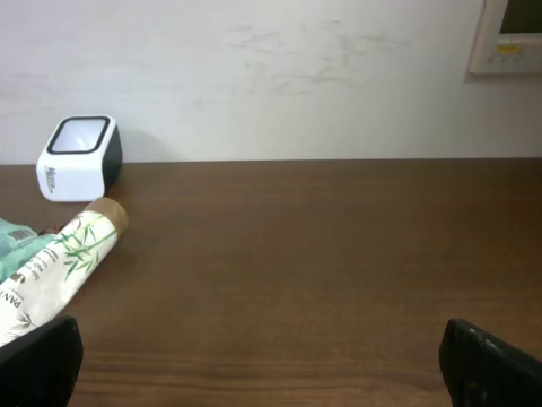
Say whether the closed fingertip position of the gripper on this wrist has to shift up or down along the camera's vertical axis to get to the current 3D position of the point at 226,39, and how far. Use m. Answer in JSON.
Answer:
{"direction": "up", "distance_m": 0.278}

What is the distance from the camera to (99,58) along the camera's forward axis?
0.544 meters

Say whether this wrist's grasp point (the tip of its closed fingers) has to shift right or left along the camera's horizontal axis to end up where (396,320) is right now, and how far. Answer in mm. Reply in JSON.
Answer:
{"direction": "right", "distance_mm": 113}

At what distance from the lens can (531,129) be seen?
2.049ft

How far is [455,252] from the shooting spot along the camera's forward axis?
41.0 centimetres

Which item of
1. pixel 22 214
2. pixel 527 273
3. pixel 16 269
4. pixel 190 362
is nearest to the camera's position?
pixel 190 362

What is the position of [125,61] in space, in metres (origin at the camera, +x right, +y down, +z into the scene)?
(-0.221, -0.216, 0.548)

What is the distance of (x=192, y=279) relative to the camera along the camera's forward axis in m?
0.366

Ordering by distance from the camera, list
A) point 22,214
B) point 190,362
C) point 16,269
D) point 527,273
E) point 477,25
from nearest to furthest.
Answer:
point 190,362 → point 16,269 → point 527,273 → point 22,214 → point 477,25

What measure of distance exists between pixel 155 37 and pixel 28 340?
548mm

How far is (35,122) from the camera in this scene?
1.926ft

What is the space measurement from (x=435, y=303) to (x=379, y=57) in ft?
1.254

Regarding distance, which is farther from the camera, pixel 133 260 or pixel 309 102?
pixel 309 102

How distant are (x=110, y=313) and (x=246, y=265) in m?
0.139

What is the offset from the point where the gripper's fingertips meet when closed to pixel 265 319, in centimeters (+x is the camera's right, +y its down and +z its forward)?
(-0.1, 6.7, 22.7)

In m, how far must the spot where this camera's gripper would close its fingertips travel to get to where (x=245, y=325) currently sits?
0.233

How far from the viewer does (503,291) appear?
14.01 inches

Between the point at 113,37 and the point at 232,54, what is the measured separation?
0.580 ft

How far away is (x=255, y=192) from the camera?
53.2 cm

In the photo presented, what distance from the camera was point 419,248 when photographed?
415 mm

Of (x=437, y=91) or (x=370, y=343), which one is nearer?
(x=370, y=343)

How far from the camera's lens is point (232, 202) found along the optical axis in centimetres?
50.5

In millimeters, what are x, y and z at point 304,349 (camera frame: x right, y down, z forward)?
(26, 117, 294)

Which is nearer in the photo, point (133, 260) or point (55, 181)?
point (133, 260)

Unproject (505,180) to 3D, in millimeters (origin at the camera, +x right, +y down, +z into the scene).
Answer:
(359, -35, 570)

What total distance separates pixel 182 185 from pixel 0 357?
0.493 m

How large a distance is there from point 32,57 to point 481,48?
0.676 metres
